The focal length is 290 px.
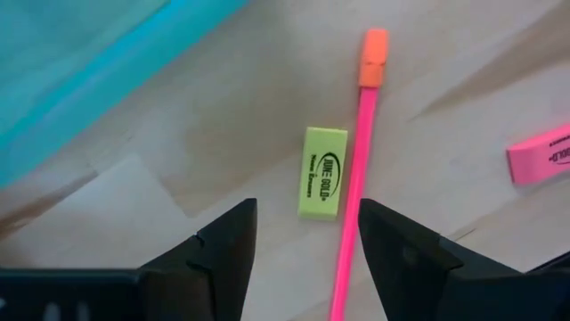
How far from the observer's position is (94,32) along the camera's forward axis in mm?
125

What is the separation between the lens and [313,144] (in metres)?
0.141

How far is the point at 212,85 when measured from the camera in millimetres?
134

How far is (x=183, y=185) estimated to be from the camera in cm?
14.8

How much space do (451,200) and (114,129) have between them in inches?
7.01

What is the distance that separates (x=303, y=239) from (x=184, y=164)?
0.075 metres

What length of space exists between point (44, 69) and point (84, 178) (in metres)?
0.053

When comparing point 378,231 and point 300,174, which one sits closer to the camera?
point 378,231

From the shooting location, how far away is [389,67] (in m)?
0.135

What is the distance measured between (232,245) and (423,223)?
0.417ft

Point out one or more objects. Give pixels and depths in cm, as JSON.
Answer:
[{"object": "pink eraser", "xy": [539, 153], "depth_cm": 14.8}, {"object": "yellow eraser", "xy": [322, 172], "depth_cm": 14.4}, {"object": "pink pencil", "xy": [355, 169], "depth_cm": 14.6}]

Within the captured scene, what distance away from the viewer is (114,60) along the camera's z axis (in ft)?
0.420

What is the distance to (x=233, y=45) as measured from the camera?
0.130m

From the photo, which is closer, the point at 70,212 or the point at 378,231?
the point at 378,231

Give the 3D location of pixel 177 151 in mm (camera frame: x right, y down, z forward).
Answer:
(-54, -6, 143)

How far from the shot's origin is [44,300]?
1.39 inches

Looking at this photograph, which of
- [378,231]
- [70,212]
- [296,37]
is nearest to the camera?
[378,231]

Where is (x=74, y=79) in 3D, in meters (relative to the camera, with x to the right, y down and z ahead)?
(-0.096, -0.038, 0.129)
